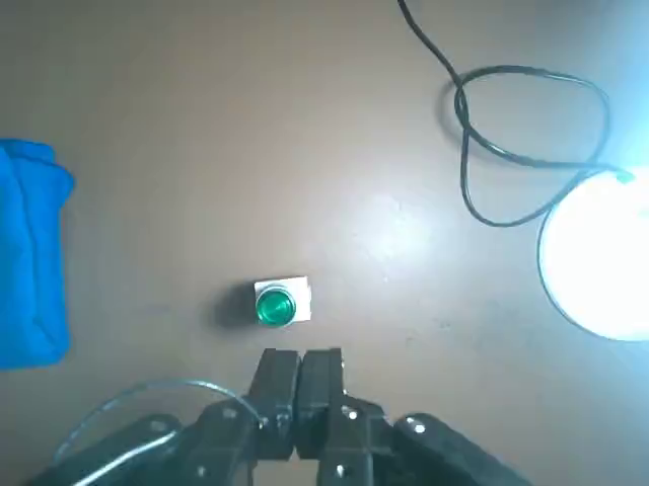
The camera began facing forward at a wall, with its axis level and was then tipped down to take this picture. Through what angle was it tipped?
89°
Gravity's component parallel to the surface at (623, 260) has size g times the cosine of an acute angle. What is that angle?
89°
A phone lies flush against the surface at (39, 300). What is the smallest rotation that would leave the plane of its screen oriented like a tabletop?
71°
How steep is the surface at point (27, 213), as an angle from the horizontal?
45°
